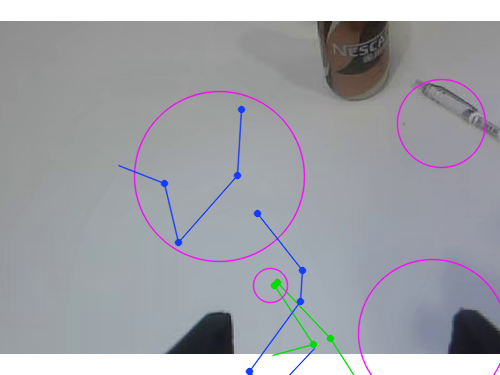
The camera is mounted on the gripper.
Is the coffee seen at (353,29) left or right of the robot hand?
right
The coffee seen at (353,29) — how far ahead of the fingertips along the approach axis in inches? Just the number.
13.1
